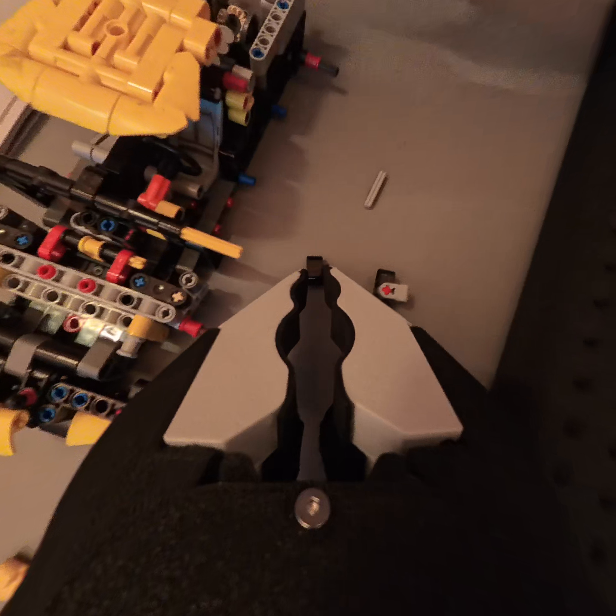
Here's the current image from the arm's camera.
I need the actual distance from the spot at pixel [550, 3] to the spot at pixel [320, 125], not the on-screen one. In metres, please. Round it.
approx 0.21 m

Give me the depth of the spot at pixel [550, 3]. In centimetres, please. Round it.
Approximately 21 cm.

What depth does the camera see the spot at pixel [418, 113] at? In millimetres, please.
181 mm, roughly.

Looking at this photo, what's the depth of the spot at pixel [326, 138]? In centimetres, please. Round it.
I'd estimate 17 cm.

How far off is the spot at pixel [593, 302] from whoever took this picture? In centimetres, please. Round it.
Maybe 14 cm.

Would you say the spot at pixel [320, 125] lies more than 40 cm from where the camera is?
No.

